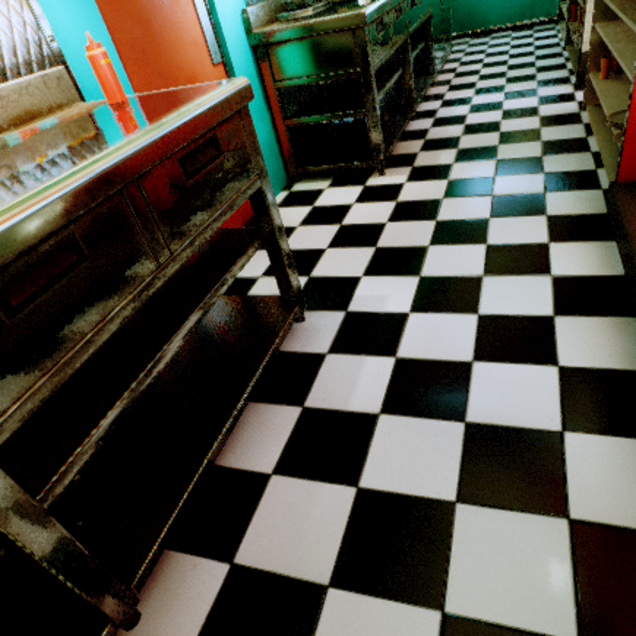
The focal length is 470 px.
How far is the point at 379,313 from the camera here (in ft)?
7.79

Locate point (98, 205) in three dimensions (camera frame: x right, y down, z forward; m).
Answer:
(-0.56, -0.29, 1.25)

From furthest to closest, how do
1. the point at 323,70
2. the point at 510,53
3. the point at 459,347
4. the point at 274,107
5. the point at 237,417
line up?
the point at 510,53
the point at 274,107
the point at 323,70
the point at 459,347
the point at 237,417

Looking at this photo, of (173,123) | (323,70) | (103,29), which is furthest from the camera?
(323,70)

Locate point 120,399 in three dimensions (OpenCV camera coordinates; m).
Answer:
(-0.58, 0.25, 1.44)

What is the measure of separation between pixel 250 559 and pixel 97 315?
0.89m

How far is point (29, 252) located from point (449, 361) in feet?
5.06

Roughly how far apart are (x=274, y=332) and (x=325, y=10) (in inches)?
117

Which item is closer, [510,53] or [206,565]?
[206,565]

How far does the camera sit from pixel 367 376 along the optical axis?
203 centimetres

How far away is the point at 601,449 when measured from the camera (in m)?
1.49

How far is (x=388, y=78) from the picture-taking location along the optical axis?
14.1 ft

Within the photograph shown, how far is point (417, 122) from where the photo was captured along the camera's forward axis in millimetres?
4868

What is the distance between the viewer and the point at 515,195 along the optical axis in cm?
309

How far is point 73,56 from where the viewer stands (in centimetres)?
222

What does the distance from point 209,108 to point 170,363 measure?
44.5 inches

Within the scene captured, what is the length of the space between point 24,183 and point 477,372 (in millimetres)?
1638

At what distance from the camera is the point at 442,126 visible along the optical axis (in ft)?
15.0

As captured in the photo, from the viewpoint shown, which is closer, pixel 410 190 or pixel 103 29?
pixel 103 29

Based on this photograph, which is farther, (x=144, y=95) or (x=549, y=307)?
(x=549, y=307)

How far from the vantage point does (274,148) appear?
3.95m

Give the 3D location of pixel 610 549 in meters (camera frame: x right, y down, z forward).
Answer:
(0.83, 0.65, 1.25)

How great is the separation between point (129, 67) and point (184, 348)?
1.55m
